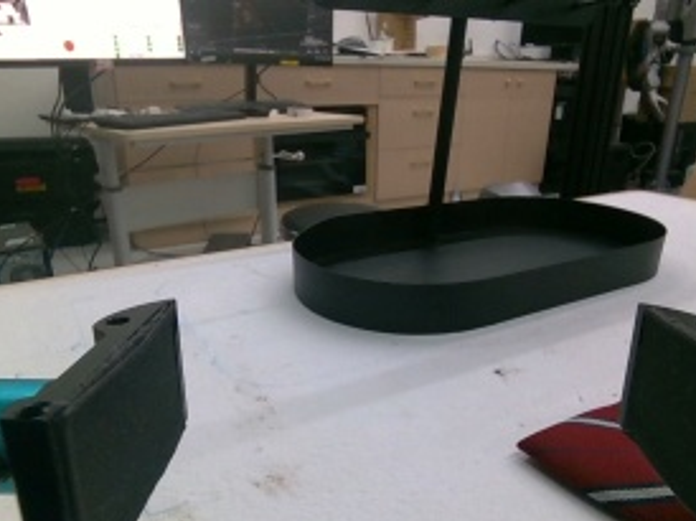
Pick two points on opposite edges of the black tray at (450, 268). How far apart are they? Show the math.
Actual size ≈ 25.3 cm
Opposite edges: (295, 285), (661, 243)
Size in the image = √((661 - 295)² + (285 - 243)²) = 368 px
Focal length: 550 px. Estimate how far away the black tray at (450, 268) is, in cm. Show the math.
Depth = focal length × actual size / size in the image = 550 × 25.3 / 368 = 37.8 cm
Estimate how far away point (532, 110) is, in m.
3.545
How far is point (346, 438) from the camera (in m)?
0.221
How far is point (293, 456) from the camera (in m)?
0.211
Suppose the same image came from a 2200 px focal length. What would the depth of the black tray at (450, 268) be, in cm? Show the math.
Depth = focal length × actual size / size in the image = 2200 × 25.3 / 368 = 151.2 cm
